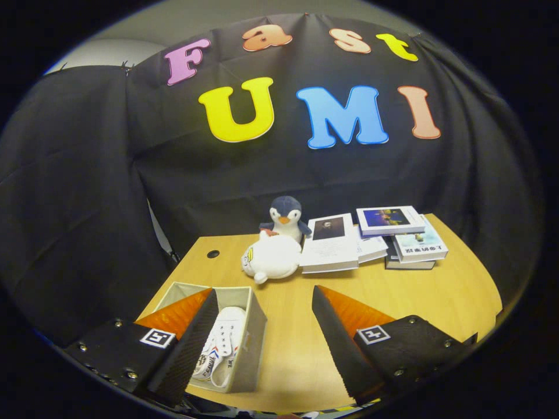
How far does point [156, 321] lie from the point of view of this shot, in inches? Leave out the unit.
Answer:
3.1
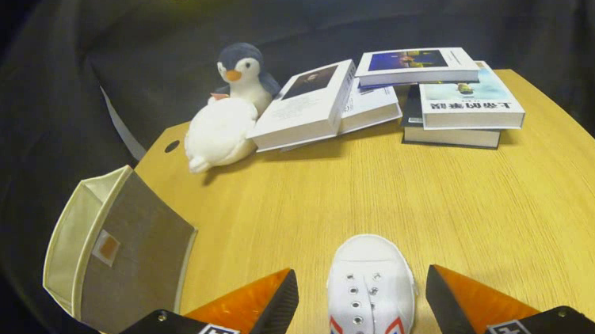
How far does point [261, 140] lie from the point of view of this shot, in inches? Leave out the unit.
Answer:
18.3
